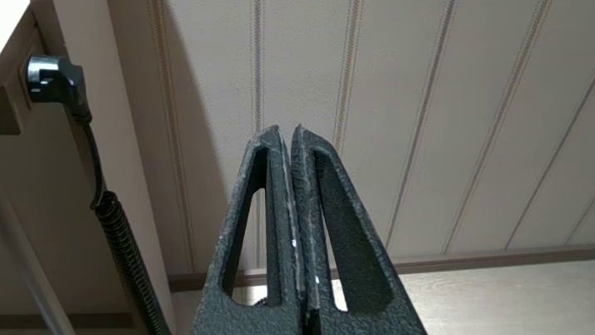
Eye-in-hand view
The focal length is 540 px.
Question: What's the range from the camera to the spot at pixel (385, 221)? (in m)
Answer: 1.33 m.

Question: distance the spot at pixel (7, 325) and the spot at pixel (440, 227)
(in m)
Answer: 1.15 m.

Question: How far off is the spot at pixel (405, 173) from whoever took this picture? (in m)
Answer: 1.18 m.

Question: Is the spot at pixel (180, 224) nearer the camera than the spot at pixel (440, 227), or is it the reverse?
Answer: The spot at pixel (180, 224).

